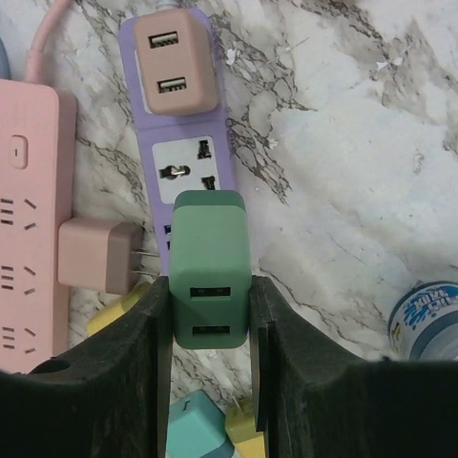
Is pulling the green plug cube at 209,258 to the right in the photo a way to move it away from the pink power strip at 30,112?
yes

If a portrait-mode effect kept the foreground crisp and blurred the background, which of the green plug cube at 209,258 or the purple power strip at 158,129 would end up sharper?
the green plug cube

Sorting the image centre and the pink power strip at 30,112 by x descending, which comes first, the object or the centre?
the centre

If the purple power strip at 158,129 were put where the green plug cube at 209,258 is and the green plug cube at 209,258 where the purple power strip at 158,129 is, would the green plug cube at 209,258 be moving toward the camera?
no

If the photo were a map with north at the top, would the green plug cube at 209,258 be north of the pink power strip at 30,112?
no

